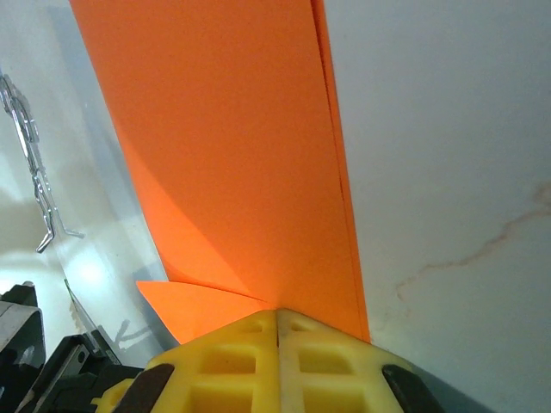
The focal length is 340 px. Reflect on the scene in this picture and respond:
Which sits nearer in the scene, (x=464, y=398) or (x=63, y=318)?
(x=464, y=398)

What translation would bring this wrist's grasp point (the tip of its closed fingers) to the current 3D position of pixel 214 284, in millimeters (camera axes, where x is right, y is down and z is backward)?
(-22, -7, -23)

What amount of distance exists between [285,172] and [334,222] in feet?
0.051

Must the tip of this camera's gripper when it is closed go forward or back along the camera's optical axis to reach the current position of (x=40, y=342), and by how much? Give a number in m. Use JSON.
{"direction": "forward", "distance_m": 0.064}

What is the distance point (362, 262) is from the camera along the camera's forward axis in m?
0.066

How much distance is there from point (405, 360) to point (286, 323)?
0.091 ft

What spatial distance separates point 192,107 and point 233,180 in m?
0.023

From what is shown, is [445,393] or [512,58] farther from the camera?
[445,393]

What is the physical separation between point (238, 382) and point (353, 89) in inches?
2.10

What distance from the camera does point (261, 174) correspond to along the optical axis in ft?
0.265

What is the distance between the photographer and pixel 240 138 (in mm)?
82

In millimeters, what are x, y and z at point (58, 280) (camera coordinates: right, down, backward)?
(-423, 144, -658)

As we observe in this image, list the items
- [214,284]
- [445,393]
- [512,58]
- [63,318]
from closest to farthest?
[512,58] → [445,393] → [214,284] → [63,318]

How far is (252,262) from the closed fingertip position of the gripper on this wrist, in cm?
1.9

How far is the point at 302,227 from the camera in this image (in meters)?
0.077

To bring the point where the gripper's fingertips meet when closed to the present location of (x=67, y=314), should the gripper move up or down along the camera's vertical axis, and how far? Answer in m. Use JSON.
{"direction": "down", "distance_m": 0.186}

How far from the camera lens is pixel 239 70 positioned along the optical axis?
74 mm

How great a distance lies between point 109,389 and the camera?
0.170 meters

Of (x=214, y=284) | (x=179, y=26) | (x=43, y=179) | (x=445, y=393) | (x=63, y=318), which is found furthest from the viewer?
(x=63, y=318)

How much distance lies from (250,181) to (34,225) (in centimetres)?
69.1

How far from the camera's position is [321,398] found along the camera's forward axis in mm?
59

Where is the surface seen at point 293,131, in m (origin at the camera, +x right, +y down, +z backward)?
(0.004, -0.015, -0.069)

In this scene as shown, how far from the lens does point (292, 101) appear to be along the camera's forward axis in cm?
6.7

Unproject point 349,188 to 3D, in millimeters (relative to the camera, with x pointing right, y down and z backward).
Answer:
(14, -3, -62)

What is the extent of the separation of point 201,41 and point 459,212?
0.219ft

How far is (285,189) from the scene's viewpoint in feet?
0.252

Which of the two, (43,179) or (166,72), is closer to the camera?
(166,72)
